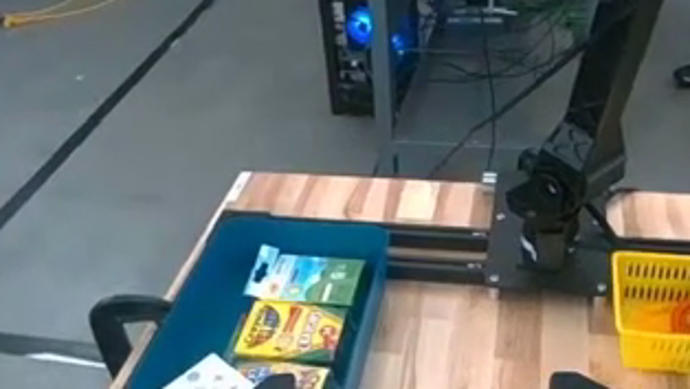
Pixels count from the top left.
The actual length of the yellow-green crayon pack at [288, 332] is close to 9.8 cm.
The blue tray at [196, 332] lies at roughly 69.9 cm from the camera.
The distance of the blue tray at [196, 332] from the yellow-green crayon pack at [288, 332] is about 9.2 cm.
